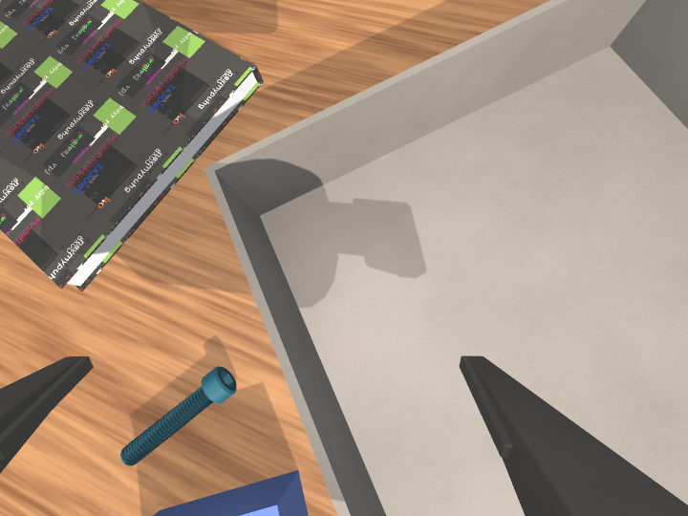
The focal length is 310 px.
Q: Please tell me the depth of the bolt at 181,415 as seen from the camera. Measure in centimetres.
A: 11.6 cm.
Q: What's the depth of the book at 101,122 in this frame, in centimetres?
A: 15.3 cm.
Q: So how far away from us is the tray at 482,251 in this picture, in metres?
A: 0.125 m.
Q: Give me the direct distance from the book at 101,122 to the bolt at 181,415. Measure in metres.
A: 0.142 m.
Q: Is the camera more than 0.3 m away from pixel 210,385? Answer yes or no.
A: No.
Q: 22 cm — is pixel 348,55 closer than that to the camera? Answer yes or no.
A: Yes.
